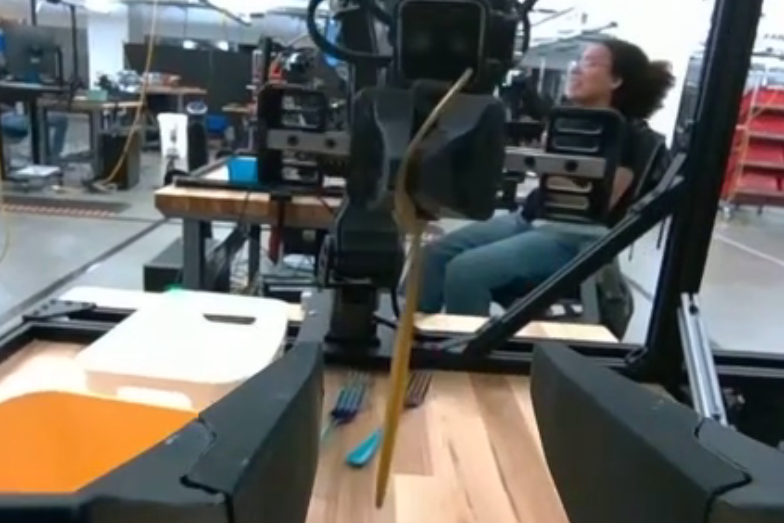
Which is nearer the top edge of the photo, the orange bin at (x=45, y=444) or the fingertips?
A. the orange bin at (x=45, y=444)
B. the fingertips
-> B. the fingertips
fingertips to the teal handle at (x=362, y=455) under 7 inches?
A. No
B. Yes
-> A. No
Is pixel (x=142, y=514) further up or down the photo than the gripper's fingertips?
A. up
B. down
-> B. down
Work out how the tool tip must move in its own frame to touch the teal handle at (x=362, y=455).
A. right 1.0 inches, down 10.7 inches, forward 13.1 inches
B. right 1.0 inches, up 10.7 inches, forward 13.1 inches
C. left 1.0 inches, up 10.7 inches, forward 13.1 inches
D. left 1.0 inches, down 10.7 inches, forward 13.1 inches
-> D. left 1.0 inches, down 10.7 inches, forward 13.1 inches
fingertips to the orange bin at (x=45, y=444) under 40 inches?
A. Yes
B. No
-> A. Yes
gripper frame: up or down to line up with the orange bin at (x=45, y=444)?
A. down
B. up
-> A. down
